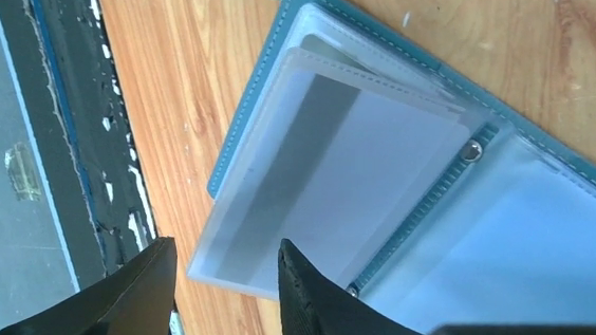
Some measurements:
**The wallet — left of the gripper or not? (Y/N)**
N

